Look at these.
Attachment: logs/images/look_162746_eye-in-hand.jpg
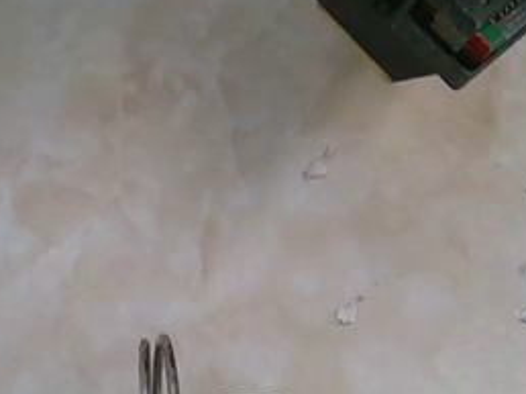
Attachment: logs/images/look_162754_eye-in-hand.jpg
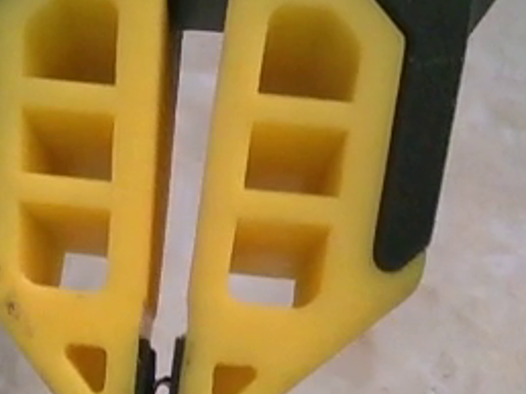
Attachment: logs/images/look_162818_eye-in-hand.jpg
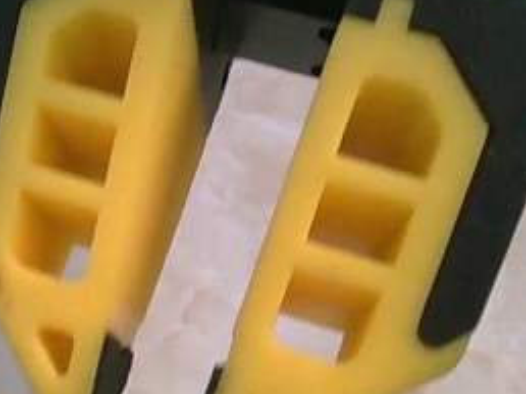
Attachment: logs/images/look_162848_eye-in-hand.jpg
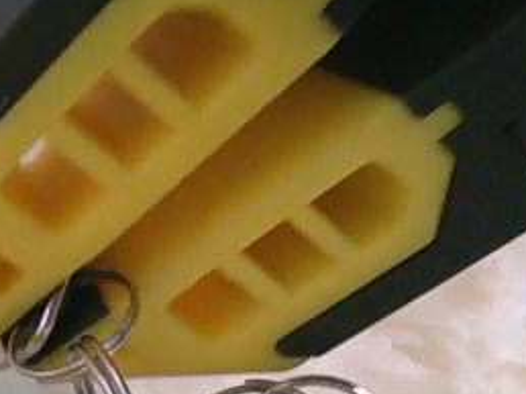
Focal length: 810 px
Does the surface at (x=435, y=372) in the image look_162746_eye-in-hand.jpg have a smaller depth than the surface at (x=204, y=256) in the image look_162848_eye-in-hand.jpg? no
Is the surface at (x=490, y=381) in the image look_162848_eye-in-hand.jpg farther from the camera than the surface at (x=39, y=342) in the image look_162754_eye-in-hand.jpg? yes
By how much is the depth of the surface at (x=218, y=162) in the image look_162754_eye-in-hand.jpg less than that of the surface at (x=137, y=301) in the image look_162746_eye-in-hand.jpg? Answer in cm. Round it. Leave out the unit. 15
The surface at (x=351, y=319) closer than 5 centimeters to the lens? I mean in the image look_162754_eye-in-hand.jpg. no
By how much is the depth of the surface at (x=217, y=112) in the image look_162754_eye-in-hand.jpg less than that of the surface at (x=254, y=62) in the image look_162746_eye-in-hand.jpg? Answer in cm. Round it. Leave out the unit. 20
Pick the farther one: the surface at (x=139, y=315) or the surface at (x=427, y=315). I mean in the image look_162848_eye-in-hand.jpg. surface at (x=427, y=315)
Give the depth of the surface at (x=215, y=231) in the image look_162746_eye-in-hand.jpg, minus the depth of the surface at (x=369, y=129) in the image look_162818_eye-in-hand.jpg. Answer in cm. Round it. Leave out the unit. 15
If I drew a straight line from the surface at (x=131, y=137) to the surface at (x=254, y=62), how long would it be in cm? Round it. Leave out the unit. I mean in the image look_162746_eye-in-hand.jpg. 5
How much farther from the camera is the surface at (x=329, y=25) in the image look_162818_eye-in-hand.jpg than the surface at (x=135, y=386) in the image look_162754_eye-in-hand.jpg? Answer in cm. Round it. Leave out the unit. 4
